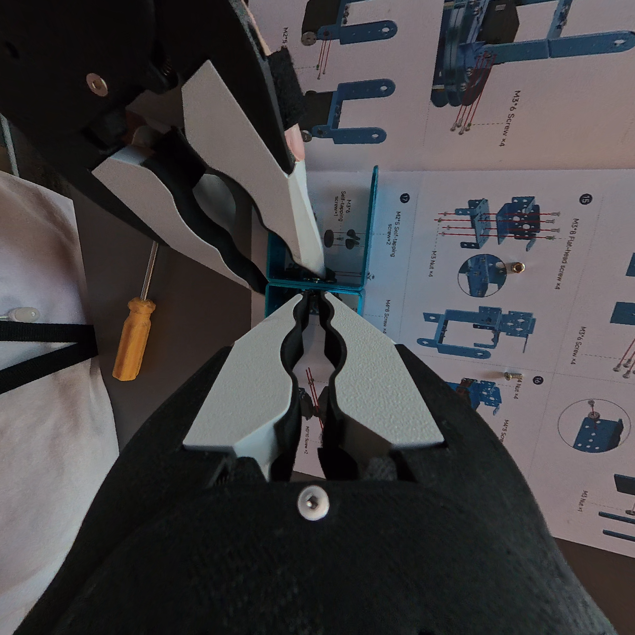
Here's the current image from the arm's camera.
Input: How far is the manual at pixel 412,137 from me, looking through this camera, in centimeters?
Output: 14.1 centimeters
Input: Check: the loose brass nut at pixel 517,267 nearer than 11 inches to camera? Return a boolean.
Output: True
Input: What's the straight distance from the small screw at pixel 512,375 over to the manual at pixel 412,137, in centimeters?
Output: 14.4 centimeters
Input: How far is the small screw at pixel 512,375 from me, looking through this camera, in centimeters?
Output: 15.4 centimeters
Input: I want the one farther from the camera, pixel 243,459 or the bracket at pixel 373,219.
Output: The bracket at pixel 373,219
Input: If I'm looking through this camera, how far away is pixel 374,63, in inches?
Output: 5.3 inches
